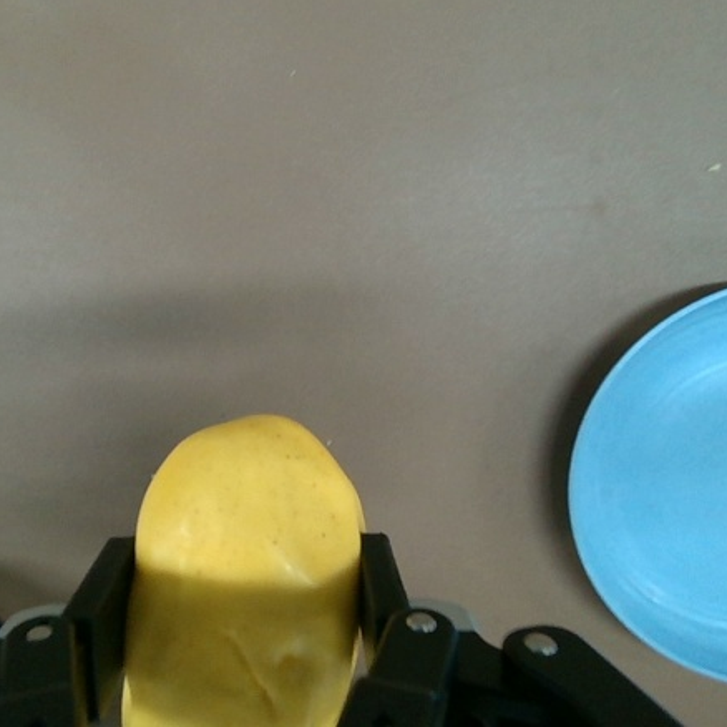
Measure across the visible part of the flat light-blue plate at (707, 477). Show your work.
Physical size ≈ 17.9 cm
Edges: (692, 304), (692, 669)
Apparent size = 669 − 304 = 365 px
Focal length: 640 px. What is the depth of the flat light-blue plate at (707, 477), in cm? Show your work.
Depth = focal length × physical size / apparent size = 640 × 17.9 / 365 = 31.4 cm
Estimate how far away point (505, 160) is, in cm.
31.6
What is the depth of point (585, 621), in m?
0.334
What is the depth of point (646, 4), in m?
0.301
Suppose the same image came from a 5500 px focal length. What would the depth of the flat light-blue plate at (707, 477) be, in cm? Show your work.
Depth = focal length × physical size / apparent size = 5500 × 17.9 / 365 = 269.7 cm
